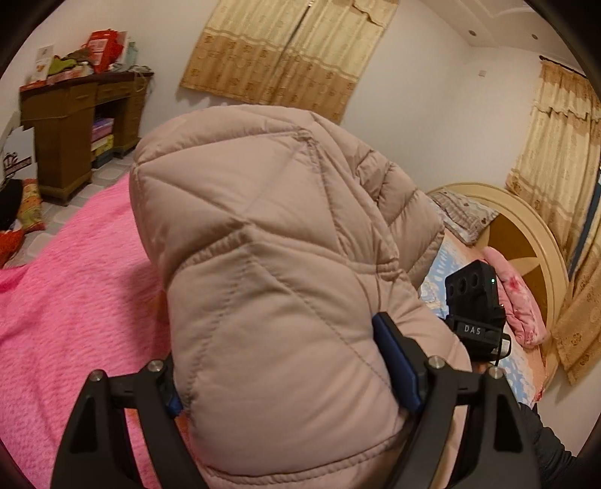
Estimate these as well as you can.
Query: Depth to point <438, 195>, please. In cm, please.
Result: about 149 cm
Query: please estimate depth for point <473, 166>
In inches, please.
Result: about 54 in
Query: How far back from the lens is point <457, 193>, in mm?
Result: about 1437 mm
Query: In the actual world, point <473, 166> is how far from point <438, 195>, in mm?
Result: about 465 mm
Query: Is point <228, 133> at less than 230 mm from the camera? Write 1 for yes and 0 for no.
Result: 1
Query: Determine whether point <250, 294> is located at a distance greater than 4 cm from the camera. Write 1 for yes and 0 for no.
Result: 1
